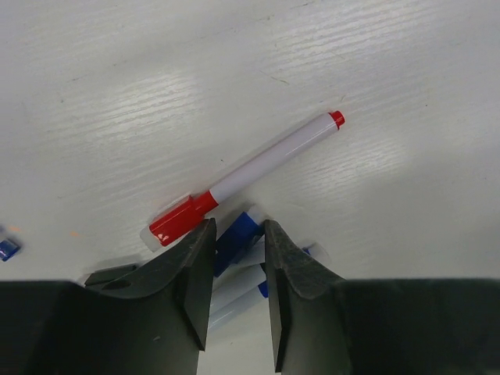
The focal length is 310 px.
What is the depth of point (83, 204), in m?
0.149
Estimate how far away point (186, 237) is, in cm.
11.5
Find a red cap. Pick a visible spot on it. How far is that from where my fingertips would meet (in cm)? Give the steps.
Where the fingertips would meet: pixel (240, 225), depth ≈ 14.9 cm
Red cap: pixel (188, 212), depth ≈ 14.3 cm
Forward = object depth - fingertip depth = 14.3 - 14.9 = -0.6 cm
Right of the fingertips ≈ -2.4 cm
Down from the fingertips ≈ -0.6 cm
Distance = √(forward² + right² + down²) = √((-0.6)² + (-2.4)² + (-0.6)²) = 2.5 cm
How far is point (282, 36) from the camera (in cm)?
13.4
